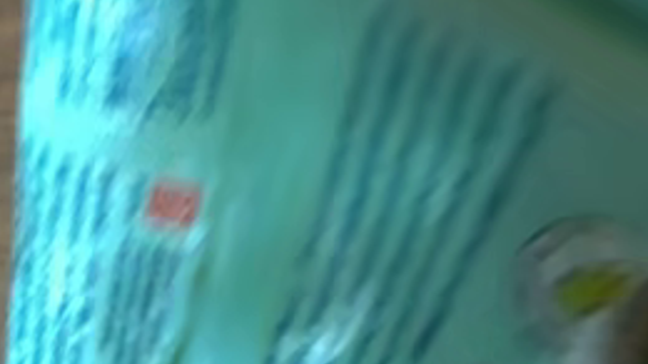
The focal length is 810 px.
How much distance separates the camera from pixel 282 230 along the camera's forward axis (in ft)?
0.277

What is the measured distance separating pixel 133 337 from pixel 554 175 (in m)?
0.054

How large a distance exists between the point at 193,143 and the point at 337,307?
23 mm

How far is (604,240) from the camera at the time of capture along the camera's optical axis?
7.1 centimetres

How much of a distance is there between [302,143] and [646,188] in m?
0.032

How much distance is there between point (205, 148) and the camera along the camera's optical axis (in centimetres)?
8.5

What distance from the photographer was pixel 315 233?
8.3cm

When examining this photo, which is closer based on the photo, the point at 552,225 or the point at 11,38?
the point at 552,225

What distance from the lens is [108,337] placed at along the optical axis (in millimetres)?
98

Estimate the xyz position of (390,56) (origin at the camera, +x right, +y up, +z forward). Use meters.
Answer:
(0.006, 0.011, 0.074)

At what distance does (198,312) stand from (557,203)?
0.141ft

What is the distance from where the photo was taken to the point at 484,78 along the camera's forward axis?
0.071 metres

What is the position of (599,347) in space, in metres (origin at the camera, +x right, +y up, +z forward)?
(0.036, -0.021, 0.103)

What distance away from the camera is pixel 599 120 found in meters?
0.069

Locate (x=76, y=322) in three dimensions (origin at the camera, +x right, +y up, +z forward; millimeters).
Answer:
(-31, -18, 99)

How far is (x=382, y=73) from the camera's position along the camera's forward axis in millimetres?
75

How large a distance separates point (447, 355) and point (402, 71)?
0.029 meters

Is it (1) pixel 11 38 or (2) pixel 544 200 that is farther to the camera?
(1) pixel 11 38

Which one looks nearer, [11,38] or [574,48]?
[574,48]

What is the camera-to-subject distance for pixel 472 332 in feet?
0.260

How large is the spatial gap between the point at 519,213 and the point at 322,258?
21 mm
